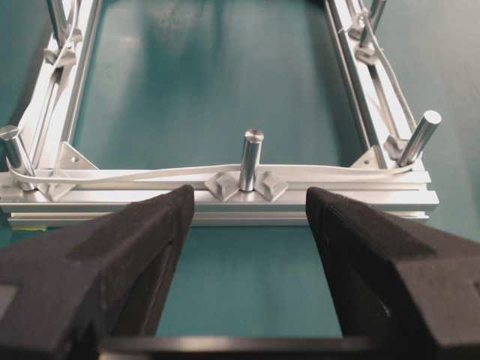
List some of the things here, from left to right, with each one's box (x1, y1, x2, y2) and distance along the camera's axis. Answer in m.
1. metal cylindrical peg: [0, 125, 36, 190]; 0.298 m
2. aluminum profile frame: [0, 0, 439, 229]; 0.404 m
3. white cable: [8, 164, 414, 185]; 0.352 m
4. metal cylindrical peg: [46, 0, 68, 48]; 0.397 m
5. metal cylindrical peg: [238, 129, 264, 191]; 0.297 m
6. white cable: [358, 8, 416, 128]; 0.441 m
7. metal cylindrical peg: [398, 110, 442, 166]; 0.320 m

